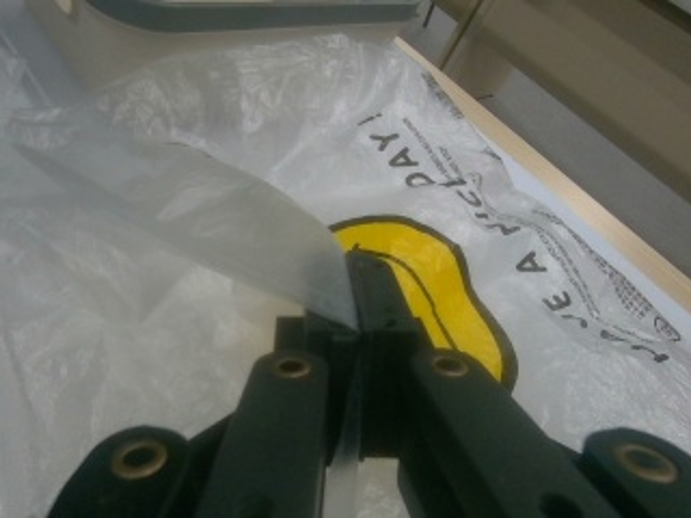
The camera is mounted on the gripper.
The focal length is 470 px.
measured depth of the point at (638, 197): 2.2 m
Euclidean the point at (646, 158)–the point at (473, 57): 0.7 m
the point at (646, 158) depth value: 1.5 m
the point at (486, 404) → the point at (638, 197) length: 2.5 m
farther one between the point at (391, 380) and the point at (681, 221): the point at (681, 221)
deeper of the point at (486, 404) and the point at (117, 91): the point at (117, 91)
the point at (473, 57) depth from viewpoint: 1.8 m
est. distance the point at (391, 380) to the point at (681, 221): 2.6 m
